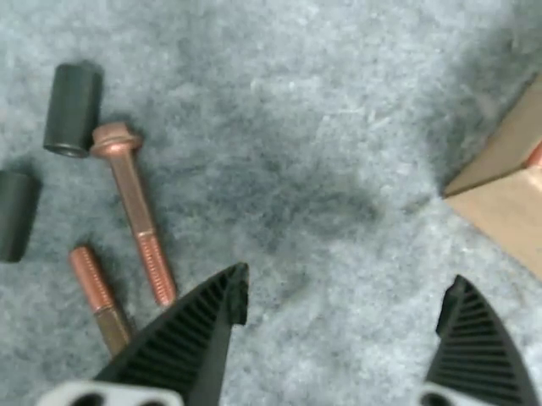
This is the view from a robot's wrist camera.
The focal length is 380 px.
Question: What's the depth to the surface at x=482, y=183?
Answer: 0.130 metres

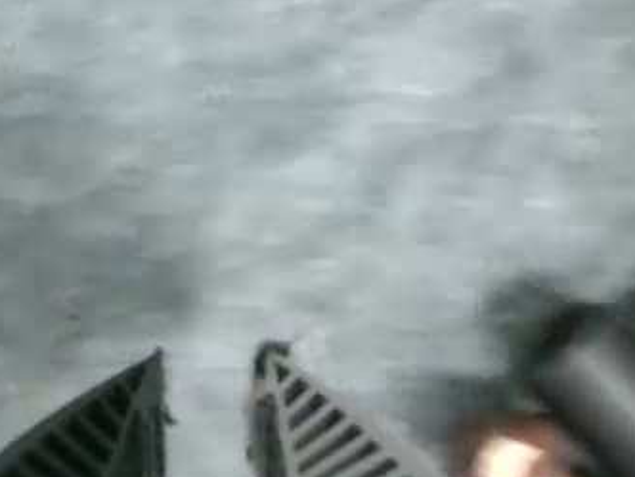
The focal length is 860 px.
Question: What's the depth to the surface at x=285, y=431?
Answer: 0.103 metres

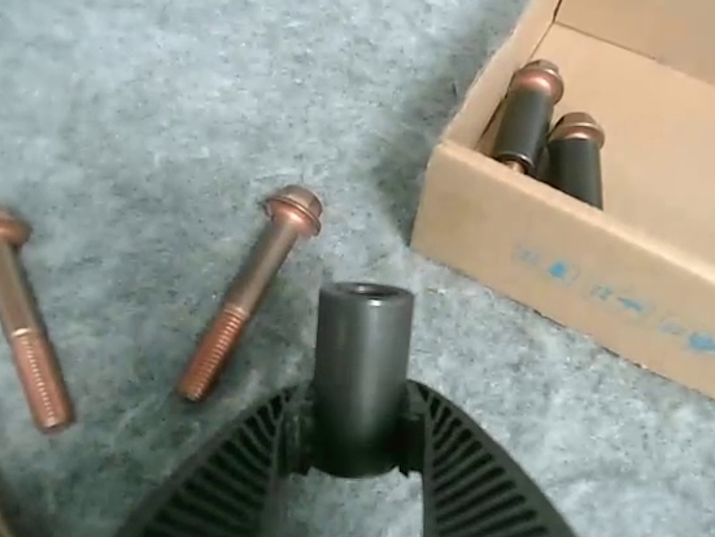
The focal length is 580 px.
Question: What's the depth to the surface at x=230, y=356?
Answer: 0.174 metres

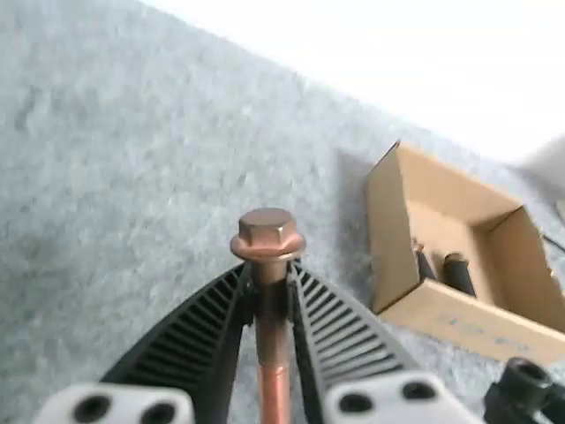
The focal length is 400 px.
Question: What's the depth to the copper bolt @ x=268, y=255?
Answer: 0.111 metres

